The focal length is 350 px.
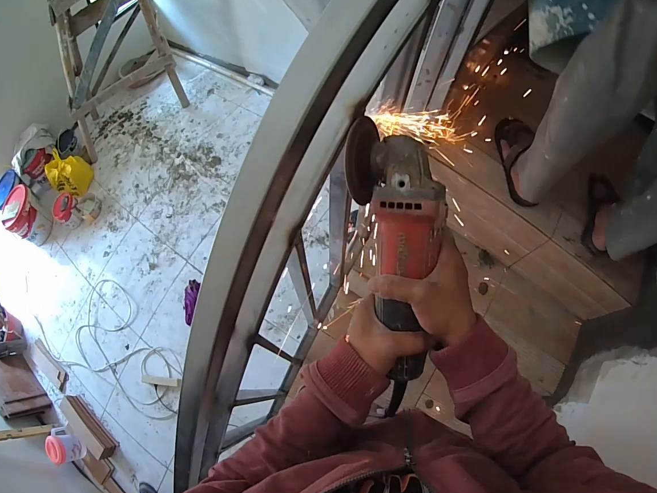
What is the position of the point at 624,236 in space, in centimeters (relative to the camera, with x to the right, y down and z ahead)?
(63.2, -3.8, 56.4)

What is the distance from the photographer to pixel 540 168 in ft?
1.816

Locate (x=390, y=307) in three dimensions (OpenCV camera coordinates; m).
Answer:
(0.058, 0.058, 0.328)

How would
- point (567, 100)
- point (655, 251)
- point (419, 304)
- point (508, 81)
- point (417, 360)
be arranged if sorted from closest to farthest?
point (419, 304) < point (417, 360) < point (567, 100) < point (655, 251) < point (508, 81)

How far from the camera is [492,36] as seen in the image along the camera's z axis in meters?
0.790

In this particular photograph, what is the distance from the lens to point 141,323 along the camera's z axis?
70.11 inches

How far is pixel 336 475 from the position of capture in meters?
0.219

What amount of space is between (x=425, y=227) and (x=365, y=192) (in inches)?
2.61

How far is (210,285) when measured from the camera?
0.990 feet

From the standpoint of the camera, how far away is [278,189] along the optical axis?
0.273 m

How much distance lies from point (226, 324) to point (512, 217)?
717 mm

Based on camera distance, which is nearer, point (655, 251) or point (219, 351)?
point (219, 351)

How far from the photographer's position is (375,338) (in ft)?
1.044

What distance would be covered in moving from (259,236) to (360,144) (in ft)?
0.419

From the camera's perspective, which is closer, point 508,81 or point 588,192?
point 588,192

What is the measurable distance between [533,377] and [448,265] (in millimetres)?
764

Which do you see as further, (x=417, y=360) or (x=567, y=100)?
(x=567, y=100)

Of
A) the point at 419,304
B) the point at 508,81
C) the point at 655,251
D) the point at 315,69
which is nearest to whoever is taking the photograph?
the point at 315,69

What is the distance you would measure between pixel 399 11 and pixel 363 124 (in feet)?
0.402

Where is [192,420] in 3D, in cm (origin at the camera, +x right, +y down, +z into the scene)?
(-17.8, 20.1, 37.1)

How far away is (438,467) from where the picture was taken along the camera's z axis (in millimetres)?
228

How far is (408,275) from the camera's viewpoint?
31.3 centimetres

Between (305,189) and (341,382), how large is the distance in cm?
19.4
